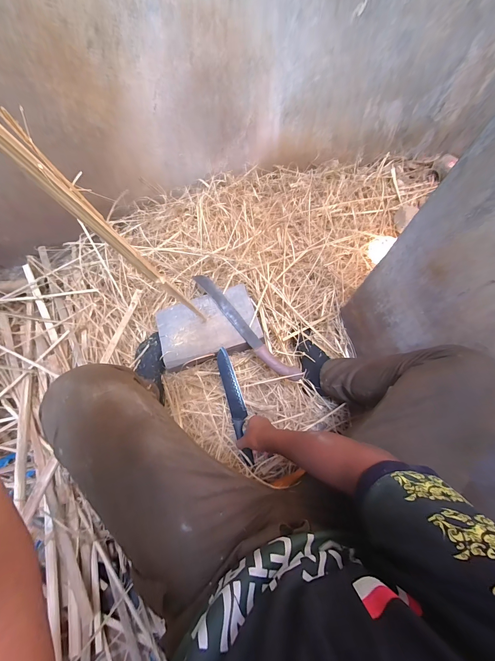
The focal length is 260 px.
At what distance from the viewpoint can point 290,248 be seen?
0.853m

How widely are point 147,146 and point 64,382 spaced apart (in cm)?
73.7

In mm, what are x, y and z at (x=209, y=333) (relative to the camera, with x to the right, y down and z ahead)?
(-106, 9, 734)

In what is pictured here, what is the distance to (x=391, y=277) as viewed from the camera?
0.593 meters

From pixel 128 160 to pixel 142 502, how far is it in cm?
86.7

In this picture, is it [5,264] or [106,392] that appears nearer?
[106,392]

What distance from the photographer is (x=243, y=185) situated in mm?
905

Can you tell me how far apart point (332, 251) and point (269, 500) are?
2.461 ft

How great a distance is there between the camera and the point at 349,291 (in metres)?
0.880

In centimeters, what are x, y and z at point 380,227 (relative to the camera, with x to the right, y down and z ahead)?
(49.0, -38.0, 97.1)

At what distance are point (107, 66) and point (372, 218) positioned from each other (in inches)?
34.63

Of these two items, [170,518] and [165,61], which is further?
[165,61]

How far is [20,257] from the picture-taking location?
2.995 feet

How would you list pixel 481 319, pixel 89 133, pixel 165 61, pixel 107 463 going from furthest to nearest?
pixel 89 133 → pixel 165 61 → pixel 481 319 → pixel 107 463

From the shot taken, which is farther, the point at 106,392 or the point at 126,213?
the point at 126,213

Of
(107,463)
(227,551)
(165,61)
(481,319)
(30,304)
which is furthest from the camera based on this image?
(30,304)

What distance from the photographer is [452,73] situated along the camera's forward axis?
86.4 cm

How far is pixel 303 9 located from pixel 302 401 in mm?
949

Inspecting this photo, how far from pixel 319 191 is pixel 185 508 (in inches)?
40.47

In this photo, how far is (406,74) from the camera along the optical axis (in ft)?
2.693

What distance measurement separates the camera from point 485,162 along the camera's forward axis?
0.357 meters

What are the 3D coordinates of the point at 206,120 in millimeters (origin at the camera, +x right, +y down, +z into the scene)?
(-115, -594, 749)

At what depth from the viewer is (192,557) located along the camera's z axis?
33.5cm
